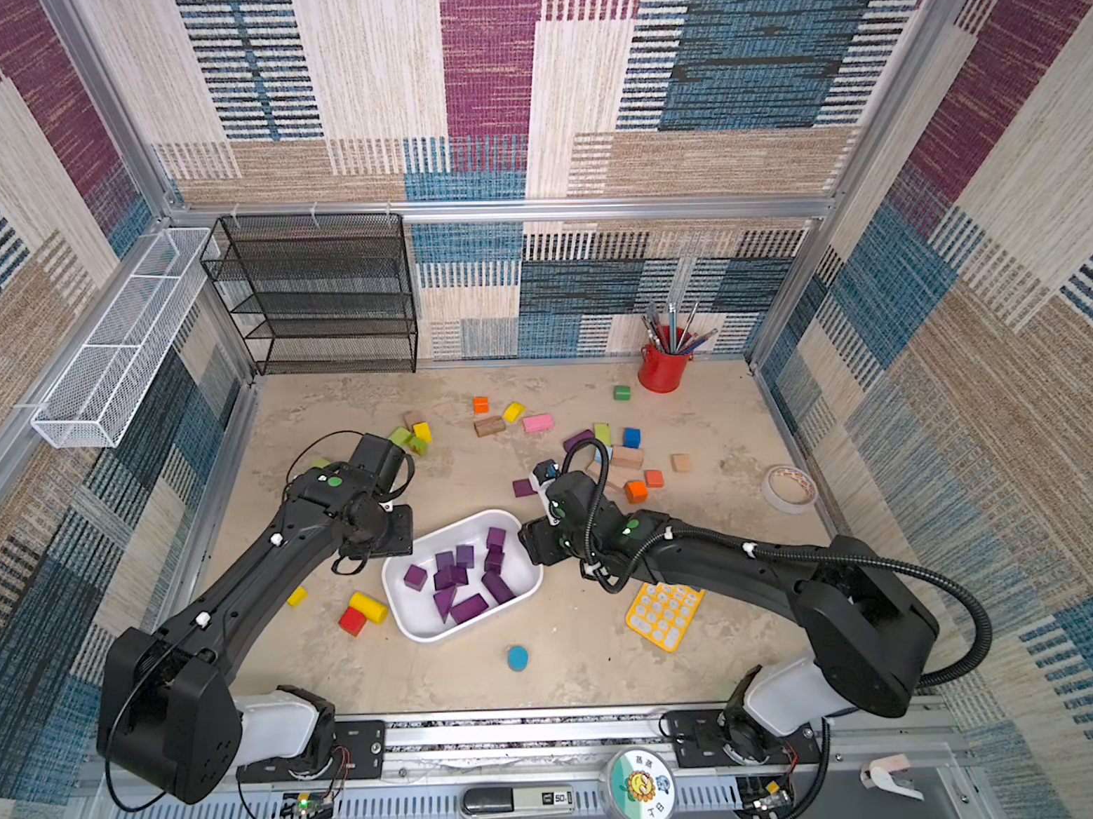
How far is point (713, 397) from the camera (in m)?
1.158
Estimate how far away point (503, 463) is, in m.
1.062
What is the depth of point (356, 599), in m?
0.866
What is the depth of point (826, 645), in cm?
45.5
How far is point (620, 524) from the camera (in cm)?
69.6
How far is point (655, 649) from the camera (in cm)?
83.5
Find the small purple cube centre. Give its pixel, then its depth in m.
(414, 578), 0.896 m
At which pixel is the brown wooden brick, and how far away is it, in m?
(488, 425), 1.106 m
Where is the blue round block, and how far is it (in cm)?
(518, 658), 81.3 cm
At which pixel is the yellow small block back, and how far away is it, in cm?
(515, 410), 114.1 cm
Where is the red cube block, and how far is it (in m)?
(353, 621), 0.859 m
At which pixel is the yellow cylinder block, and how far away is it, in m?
(374, 611), 0.860 m
